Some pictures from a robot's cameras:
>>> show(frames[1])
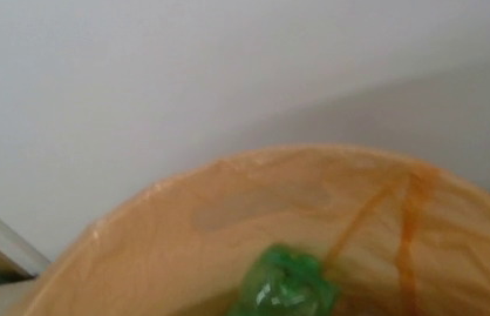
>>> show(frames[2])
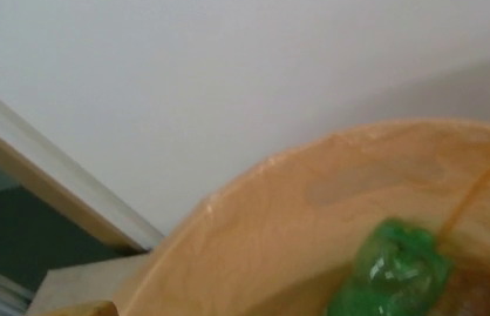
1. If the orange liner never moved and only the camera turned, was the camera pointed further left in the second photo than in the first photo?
yes
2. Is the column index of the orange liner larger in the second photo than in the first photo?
yes
